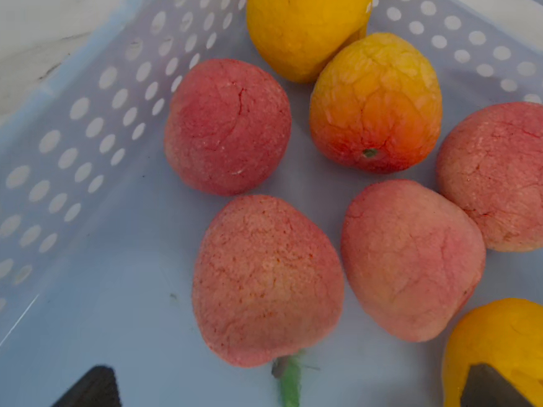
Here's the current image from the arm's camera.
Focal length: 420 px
Question: I'm about to grab the round red peach seen at x=267, y=292. How wide is it (cm)? Format: JSON
Answer: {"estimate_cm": 5.5}

Question: Can you tell how far the round red peach seen at x=267, y=292 is from the camera (cm)? Format: JSON
Answer: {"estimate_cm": 14.3}

